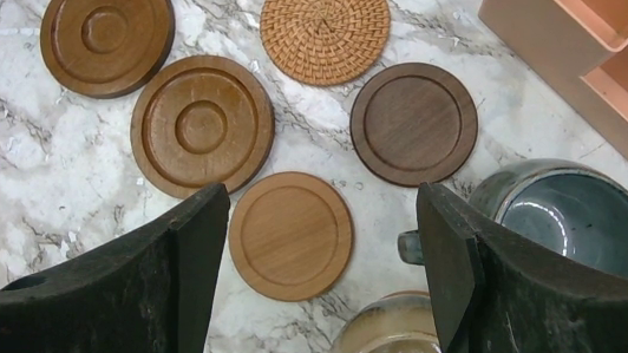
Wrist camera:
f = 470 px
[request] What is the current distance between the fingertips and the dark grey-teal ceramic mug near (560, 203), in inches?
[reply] 8.1 in
